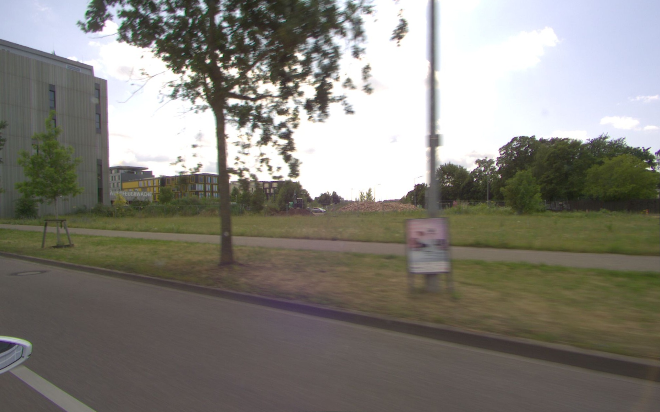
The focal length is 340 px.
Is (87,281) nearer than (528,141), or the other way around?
(87,281)

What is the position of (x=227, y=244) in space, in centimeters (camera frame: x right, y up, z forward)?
(-251, -75, 822)

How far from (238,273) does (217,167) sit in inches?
101

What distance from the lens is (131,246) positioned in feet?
45.4

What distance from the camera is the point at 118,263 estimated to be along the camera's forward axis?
347 inches

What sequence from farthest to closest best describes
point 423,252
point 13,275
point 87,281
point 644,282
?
point 13,275, point 87,281, point 644,282, point 423,252

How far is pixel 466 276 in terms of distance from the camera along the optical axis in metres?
7.00

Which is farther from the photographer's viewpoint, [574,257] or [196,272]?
[574,257]

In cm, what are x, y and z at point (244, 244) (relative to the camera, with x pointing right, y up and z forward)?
(-324, -120, 1282)

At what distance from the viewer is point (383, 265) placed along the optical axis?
824 cm

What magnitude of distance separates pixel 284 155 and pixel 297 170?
2.00 ft

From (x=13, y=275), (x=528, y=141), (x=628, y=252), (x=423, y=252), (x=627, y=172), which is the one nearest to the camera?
(x=423, y=252)

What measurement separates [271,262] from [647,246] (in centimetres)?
1067

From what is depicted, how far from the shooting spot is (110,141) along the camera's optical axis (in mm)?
59981

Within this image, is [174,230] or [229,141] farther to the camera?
[174,230]

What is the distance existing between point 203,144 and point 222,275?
16.4 ft

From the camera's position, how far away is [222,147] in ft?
26.8

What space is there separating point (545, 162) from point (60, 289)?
233 feet

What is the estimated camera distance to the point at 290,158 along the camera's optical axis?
10.5 m

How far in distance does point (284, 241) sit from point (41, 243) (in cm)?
1031

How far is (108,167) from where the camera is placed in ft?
197

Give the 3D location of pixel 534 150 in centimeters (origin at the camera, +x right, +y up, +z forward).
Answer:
(4336, 1257, 7184)

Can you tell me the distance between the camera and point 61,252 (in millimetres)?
11452
